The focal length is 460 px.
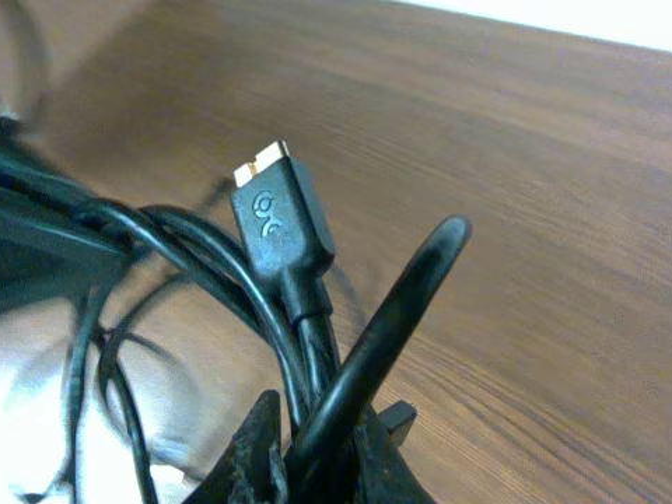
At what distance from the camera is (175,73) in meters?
0.645

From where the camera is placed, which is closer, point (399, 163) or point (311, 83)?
point (399, 163)

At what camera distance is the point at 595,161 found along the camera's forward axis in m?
0.418

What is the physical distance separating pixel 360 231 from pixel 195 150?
250 mm

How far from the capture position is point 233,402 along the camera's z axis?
38.1 cm

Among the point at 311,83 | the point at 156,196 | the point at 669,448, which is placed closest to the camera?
the point at 669,448

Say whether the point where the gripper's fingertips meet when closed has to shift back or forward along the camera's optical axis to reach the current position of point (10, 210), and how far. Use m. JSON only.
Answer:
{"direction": "forward", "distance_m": 0.021}

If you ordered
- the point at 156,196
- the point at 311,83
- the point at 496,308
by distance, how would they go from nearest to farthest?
the point at 496,308, the point at 156,196, the point at 311,83

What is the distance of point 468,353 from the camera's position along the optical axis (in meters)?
0.358

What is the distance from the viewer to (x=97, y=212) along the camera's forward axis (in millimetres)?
126

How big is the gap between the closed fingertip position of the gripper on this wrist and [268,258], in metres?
0.035

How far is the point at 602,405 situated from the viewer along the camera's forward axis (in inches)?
12.62

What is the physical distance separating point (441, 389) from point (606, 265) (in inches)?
6.53

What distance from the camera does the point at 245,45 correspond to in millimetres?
639

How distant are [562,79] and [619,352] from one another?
28.9 cm

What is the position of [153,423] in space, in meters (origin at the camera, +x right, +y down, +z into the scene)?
(-0.159, 0.149, 0.388)

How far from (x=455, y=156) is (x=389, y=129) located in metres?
0.081

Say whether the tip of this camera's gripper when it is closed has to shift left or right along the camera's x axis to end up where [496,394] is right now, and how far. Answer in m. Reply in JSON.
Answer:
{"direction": "right", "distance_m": 0.122}

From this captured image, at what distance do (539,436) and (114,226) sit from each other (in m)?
0.312

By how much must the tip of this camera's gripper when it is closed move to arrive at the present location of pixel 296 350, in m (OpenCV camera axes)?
(-0.004, -0.014, 0.000)

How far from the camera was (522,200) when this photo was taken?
1.359 feet

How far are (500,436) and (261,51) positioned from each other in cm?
55.3

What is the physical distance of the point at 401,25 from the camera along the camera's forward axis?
0.578 m

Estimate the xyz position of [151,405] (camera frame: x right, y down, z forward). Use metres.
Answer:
(-0.164, 0.136, 0.397)

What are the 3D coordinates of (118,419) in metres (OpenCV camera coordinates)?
(-0.193, 0.148, 0.392)

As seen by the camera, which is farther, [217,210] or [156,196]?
[156,196]

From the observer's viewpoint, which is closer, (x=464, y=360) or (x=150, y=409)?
(x=464, y=360)
